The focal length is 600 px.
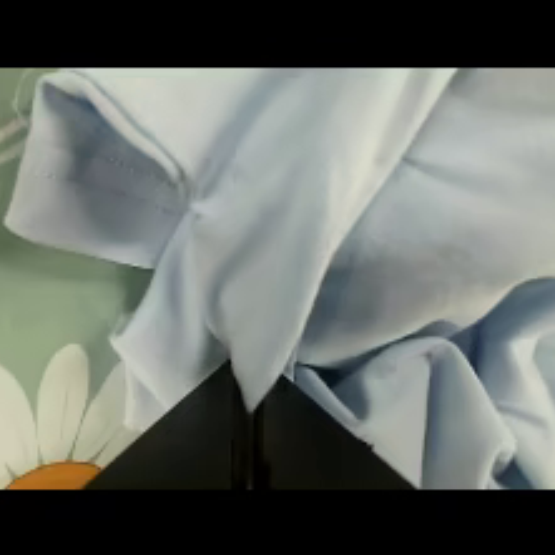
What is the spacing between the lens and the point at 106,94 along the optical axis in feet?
0.423

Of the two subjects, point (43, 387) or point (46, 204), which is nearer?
point (46, 204)

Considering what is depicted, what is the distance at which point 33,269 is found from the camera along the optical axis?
152 millimetres

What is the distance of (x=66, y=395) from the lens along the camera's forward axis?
0.564 ft

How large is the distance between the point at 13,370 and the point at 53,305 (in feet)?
0.071

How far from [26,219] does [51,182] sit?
11 millimetres

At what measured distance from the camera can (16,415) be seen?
0.166m

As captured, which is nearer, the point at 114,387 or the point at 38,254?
the point at 38,254

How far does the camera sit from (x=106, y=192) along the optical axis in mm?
142

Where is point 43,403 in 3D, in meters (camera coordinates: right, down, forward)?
(-0.067, 0.036, 0.169)

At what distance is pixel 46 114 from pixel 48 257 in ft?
0.127

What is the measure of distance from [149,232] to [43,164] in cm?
2.9

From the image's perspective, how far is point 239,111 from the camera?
5.63 inches

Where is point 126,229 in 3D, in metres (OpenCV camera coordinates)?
(-0.037, -0.012, 0.147)

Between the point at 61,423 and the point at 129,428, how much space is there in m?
0.022

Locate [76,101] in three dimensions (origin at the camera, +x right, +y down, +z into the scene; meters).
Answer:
(-0.044, -0.038, 0.131)

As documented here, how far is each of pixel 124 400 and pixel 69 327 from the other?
0.107 ft

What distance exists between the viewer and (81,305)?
16.2 centimetres

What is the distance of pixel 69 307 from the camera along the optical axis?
6.34 inches

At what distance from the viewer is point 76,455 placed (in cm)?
18.3
